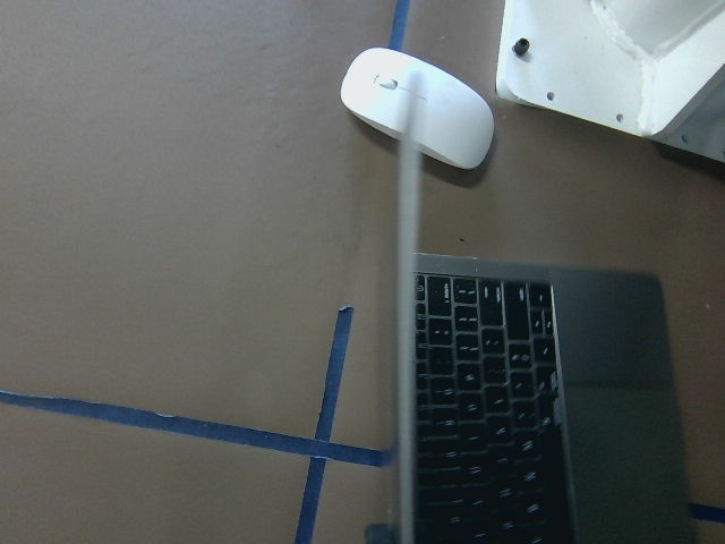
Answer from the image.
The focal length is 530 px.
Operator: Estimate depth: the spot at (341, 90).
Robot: about 36 centimetres
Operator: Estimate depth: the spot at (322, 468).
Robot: about 32 centimetres
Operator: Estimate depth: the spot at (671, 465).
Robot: about 36 centimetres
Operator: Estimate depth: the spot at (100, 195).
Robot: about 32 centimetres
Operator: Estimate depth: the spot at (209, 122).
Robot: about 34 centimetres
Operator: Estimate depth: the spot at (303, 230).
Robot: about 34 centimetres
